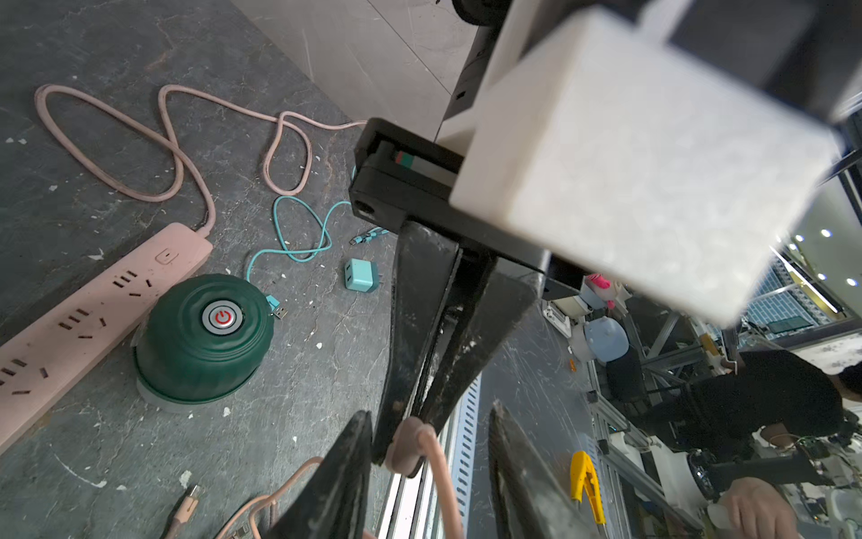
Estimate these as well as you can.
The sideways correction needed to align the end effector with the green grinder is 158 mm to the left.
The distance from the fingertips to the power strip is 311 mm.
The green grinder has a depth from the camera of 211 mm.
